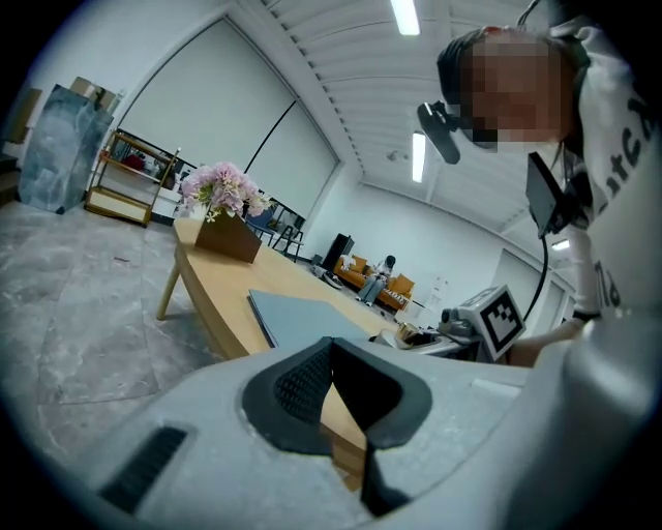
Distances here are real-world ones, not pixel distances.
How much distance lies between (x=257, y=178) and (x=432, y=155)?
9.871 ft

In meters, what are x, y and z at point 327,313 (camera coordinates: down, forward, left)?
(0.115, 0.320, 0.009)

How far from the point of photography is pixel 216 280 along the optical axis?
233 mm

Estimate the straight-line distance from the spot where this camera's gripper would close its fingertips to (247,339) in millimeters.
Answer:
123

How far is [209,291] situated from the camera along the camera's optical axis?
0.632 ft

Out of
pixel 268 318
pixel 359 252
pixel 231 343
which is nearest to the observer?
pixel 231 343

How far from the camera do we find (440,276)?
2.936 meters

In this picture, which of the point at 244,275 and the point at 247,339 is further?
the point at 244,275

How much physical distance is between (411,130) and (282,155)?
216.8 cm

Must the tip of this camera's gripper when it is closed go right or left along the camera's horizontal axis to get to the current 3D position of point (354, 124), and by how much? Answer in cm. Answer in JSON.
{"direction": "right", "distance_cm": 42.8}

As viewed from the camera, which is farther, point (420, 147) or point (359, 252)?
point (359, 252)

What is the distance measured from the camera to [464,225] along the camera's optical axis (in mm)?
2990

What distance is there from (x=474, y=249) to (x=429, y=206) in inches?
58.94

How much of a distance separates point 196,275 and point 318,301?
250mm

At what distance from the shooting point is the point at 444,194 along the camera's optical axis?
293.2 cm

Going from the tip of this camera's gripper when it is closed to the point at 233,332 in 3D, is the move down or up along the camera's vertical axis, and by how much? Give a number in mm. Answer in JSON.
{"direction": "down", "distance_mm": 32}

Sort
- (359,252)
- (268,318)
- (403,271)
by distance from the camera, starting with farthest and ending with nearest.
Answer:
1. (359,252)
2. (403,271)
3. (268,318)

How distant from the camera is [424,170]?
2.627 m

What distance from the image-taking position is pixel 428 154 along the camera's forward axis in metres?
2.196

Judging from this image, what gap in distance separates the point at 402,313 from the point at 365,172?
3.655 m

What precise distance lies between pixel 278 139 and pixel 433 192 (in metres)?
3.428

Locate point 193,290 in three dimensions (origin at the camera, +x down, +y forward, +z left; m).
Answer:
(0.051, 0.202, 0.225)

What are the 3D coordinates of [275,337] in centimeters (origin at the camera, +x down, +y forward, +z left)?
(9.5, 16.8, 6.7)

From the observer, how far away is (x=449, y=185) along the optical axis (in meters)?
2.585

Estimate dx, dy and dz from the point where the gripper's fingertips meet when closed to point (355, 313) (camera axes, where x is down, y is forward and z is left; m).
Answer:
(0.114, 0.353, -0.066)

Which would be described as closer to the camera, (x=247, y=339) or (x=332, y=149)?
(x=247, y=339)

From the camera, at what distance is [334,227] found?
13.668 feet
